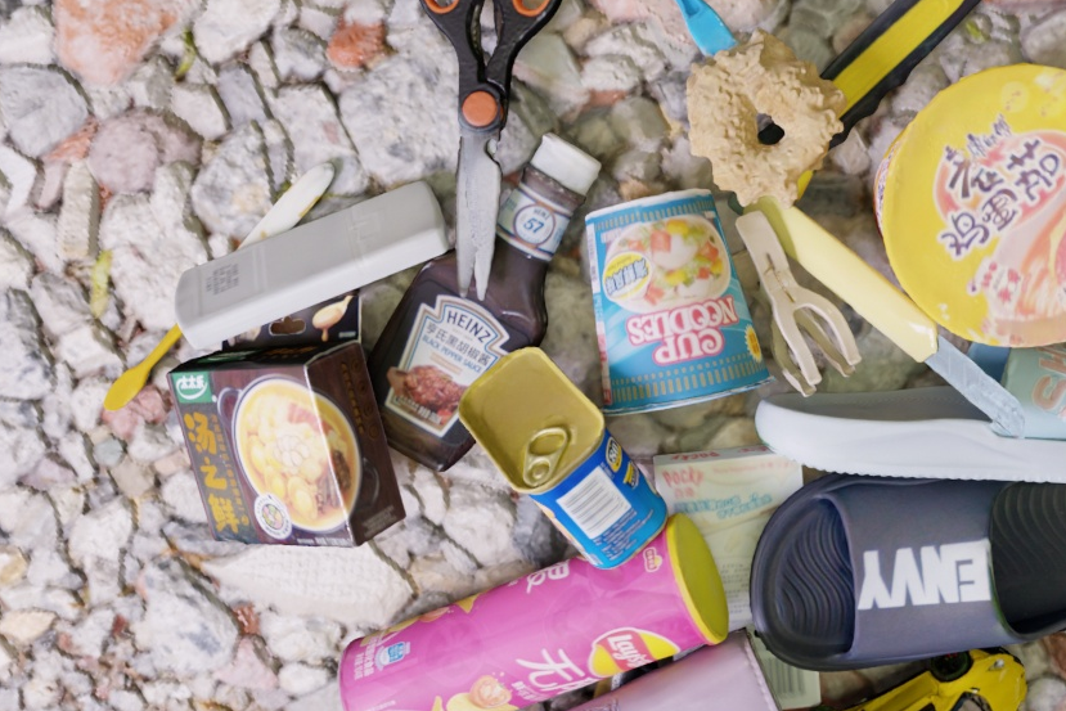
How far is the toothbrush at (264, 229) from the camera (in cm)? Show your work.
Edges: (331, 163), (104, 409)
Actual size across the view: about 19.1 cm
Size in the image = sqrt((331 - 104)^2 + (409 - 163)^2) = 335 px
Focal length: about 1180 px
Depth = focal length * actual size / size in the image = 1180 * 19.1 / 335 = 67.3 cm
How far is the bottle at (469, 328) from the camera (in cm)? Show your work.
Edges: (584, 151), (390, 445)
Actual size across the view: about 19.7 cm
Size in the image = sqrt((584 - 390)^2 + (445 - 151)^2) = 352 px
Depth = focal length * actual size / size in the image = 1180 * 19.7 / 352 = 66.0 cm
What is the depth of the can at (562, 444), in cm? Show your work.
Edges: (488, 369), (642, 549)
Actual size across the view: about 12.6 cm
Size in the image = sqrt((642 - 488)^2 + (549 - 369)^2) = 237 px
Depth = focal length * actual size / size in the image = 1180 * 12.6 / 237 = 62.7 cm
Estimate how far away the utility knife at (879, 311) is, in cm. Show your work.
Edges: (746, 210), (1022, 436)
Actual size across the view: about 18.7 cm
Size in the image = sqrt((1022 - 746)^2 + (436 - 210)^2) = 357 px
Depth = focal length * actual size / size in the image = 1180 * 18.7 / 357 = 61.8 cm
